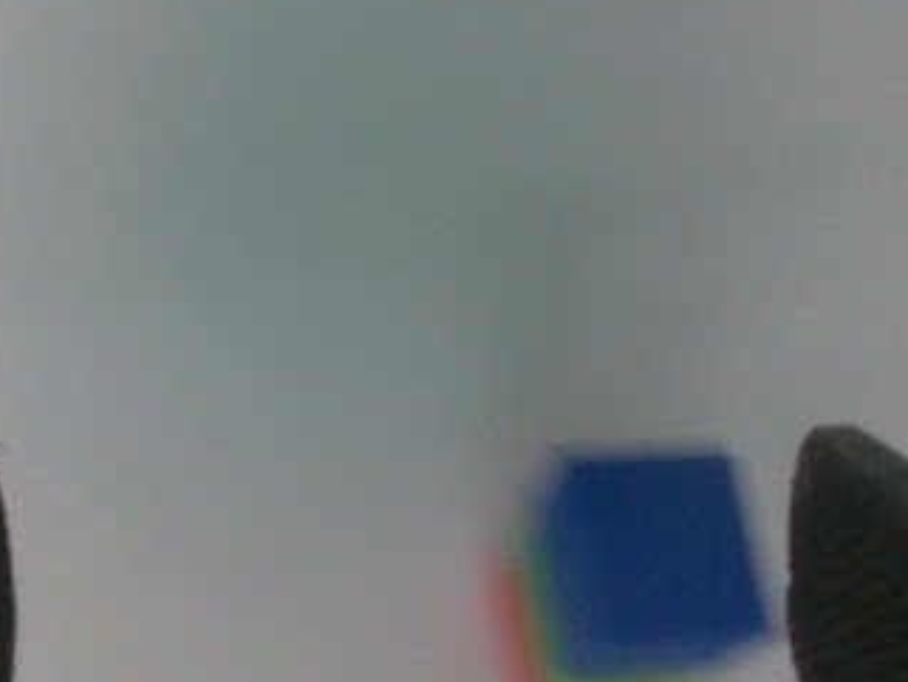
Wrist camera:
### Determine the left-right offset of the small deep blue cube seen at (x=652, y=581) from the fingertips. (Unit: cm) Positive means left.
-7.1

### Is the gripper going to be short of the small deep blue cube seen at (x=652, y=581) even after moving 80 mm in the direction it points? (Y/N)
Y.

